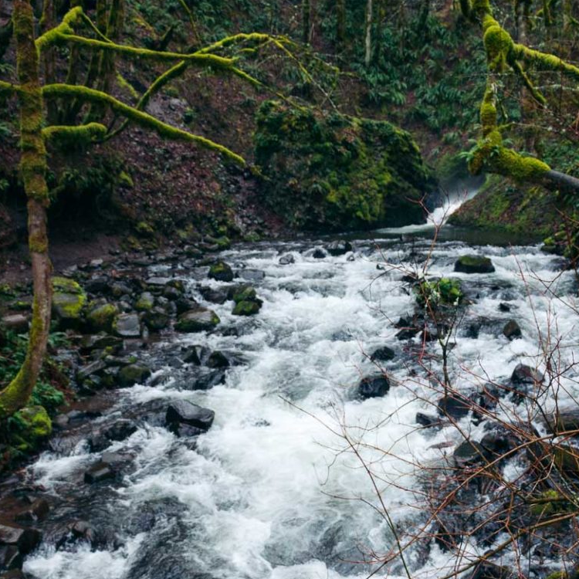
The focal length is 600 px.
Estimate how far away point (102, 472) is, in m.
6.824
